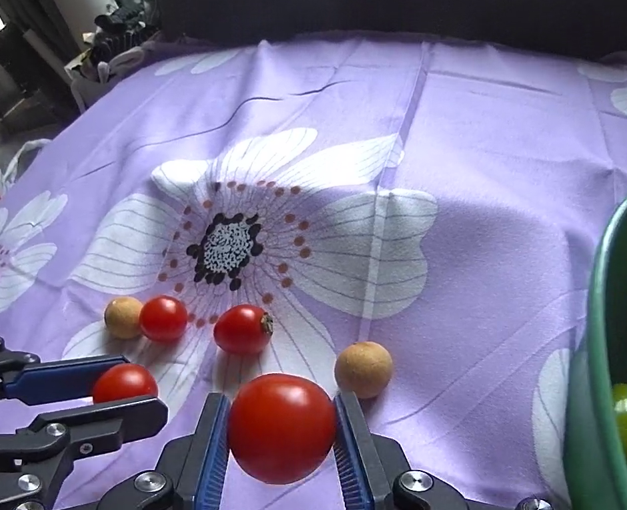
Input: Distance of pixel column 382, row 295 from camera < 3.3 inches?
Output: Nope
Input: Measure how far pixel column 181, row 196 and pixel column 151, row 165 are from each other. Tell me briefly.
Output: 3.1 inches or so.
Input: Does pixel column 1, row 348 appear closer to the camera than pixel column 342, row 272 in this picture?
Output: Yep
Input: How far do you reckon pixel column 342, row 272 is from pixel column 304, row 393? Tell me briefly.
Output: 4.5 inches
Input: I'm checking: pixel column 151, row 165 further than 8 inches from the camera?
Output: Yep
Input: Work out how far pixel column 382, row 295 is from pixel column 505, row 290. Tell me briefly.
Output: I get 2.4 inches.
